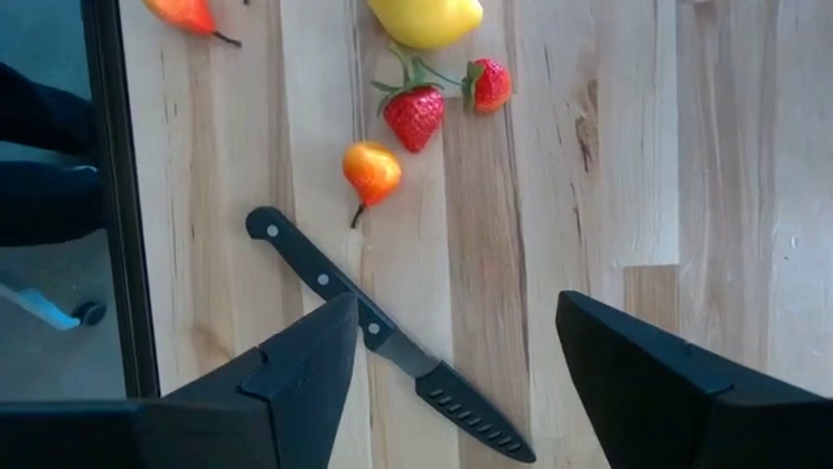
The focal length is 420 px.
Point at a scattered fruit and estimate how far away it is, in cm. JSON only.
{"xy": [371, 167], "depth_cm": 21.3}
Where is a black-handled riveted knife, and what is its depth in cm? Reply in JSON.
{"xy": [447, 391], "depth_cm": 24.0}
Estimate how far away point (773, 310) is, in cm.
23.8
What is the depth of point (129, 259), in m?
0.25
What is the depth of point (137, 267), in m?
0.25
